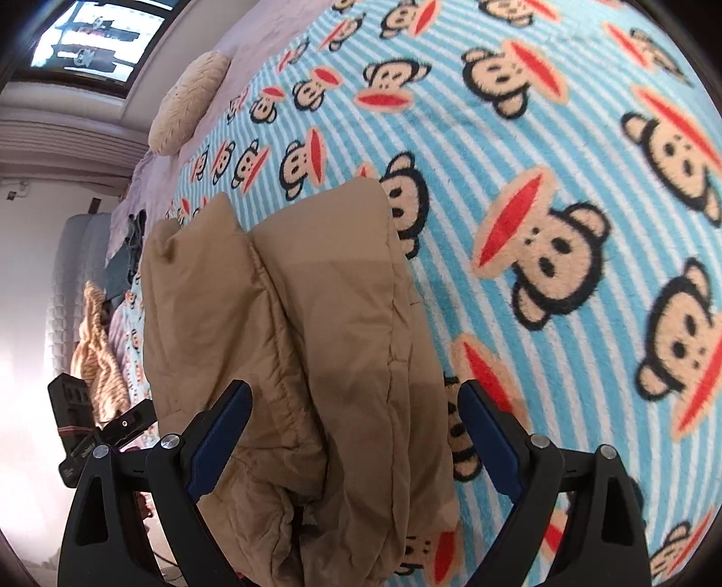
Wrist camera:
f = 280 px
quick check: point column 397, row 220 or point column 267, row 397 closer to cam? point column 267, row 397
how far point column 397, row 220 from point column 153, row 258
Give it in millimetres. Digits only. 159
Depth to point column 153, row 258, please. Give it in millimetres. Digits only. 122
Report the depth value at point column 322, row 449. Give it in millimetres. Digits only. 122
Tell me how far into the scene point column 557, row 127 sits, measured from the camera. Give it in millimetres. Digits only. 102
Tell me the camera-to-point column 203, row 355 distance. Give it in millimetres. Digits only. 123
